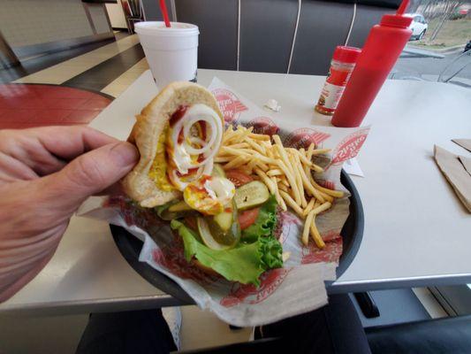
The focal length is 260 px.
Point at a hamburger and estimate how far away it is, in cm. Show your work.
Pixel: (201, 187)
Opposite edges: (152, 100), (258, 284)
Size in pixels = √((258 - 152)² + (284 - 100)²) = 212 px
Real size ≈ 21.1 cm
Depth = focal length · real size / size in pixels = 260 · 21.1 / 212 = 25.9 cm
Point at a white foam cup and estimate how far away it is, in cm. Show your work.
Pixel: (170, 50)
Opposite edges: (151, 21), (189, 80)
Size in pixels = √((189 - 151)² + (80 - 21)²) = 70 px
Real size ≈ 10.1 cm
Depth = focal length · real size / size in pixels = 260 · 10.1 / 70 = 37.5 cm
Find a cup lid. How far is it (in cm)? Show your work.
Pixel: (164, 29)
Opposite edges: (134, 27), (199, 31)
Size in pixels = √((199 - 134)² + (31 - 27)²) = 65 px
Real size ≈ 8.8 cm
Depth = focal length · real size / size in pixels = 260 · 8.8 / 65 = 35.2 cm
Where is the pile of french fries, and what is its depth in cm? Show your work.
Pixel: (280, 173)
Opposite edges: (226, 129), (324, 211)
Size in pixels = √((324 - 226)² + (211 - 129)²) = 128 px
Real size ≈ 15.1 cm
Depth = focal length · real size / size in pixels = 260 · 15.1 / 128 = 30.7 cm
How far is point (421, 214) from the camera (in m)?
0.297
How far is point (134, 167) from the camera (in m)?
0.230
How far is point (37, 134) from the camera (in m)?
0.230
